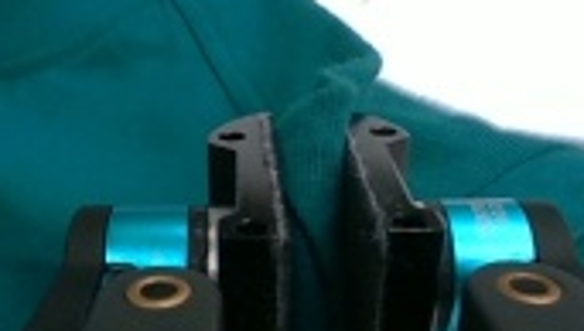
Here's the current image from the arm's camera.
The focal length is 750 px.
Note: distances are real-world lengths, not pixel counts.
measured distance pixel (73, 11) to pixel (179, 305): 156 mm.
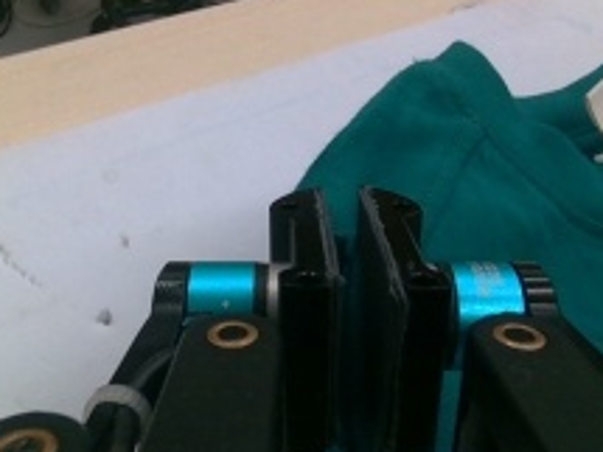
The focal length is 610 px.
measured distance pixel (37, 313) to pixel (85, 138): 83 mm.
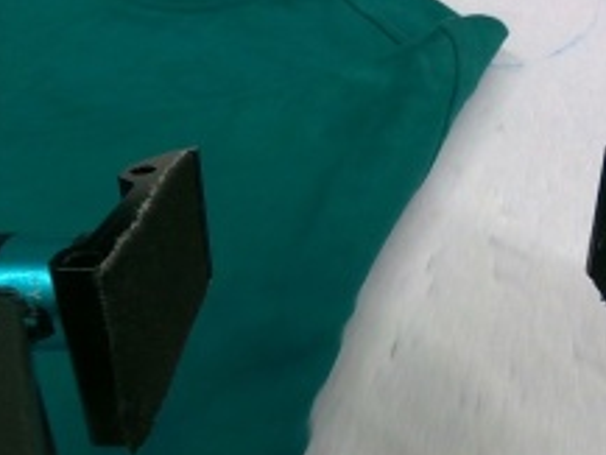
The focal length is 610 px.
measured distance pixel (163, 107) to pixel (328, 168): 65 mm.
